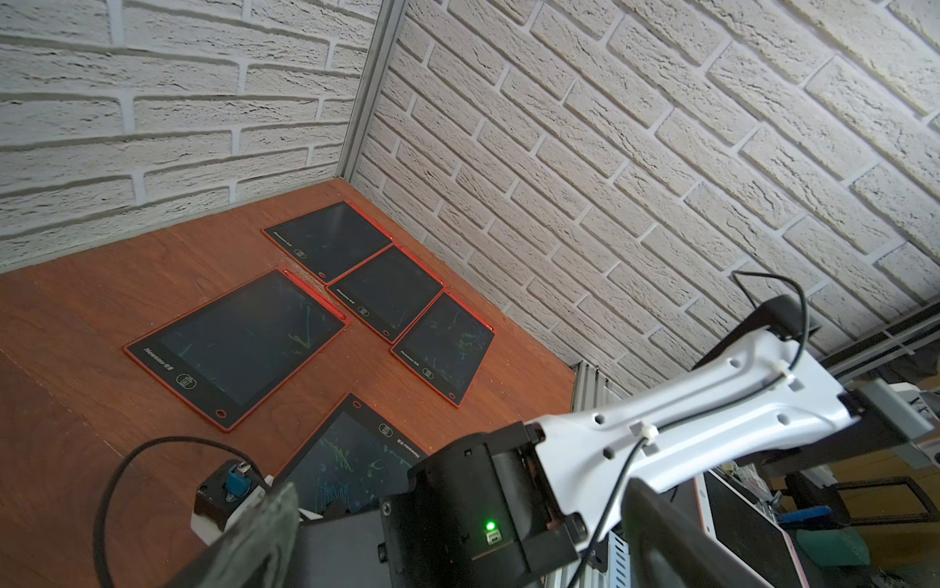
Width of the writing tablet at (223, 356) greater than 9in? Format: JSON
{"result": false}

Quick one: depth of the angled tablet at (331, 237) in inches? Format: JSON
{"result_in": 24.5}

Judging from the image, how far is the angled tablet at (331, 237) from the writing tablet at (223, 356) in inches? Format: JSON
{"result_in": 11.2}

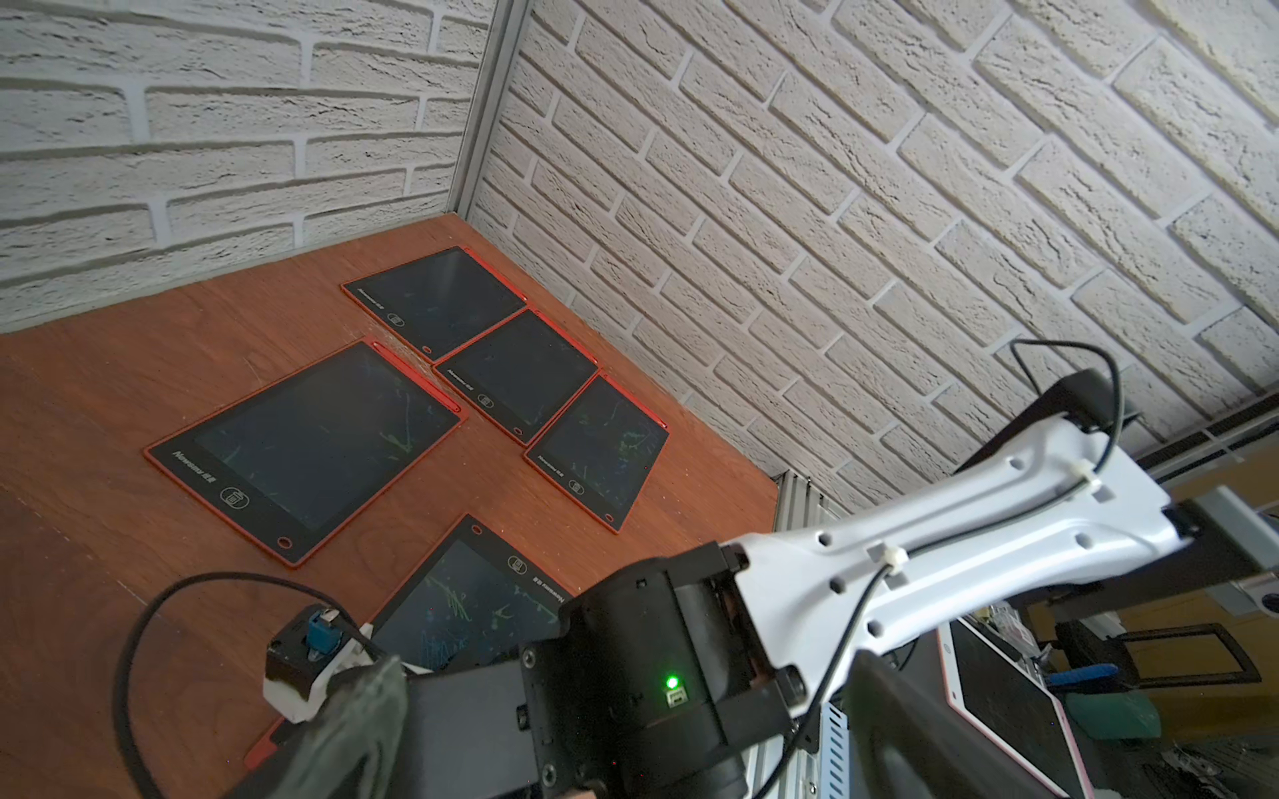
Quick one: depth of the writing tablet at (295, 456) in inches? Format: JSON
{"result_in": 15.7}

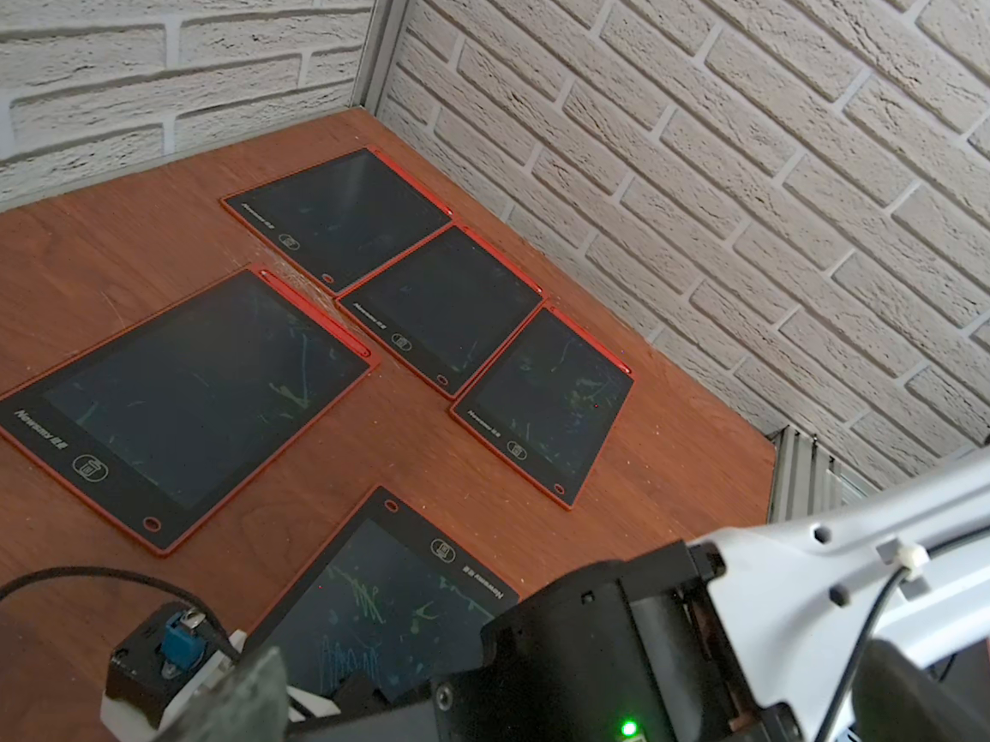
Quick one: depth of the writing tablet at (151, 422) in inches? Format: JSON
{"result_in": 15.7}

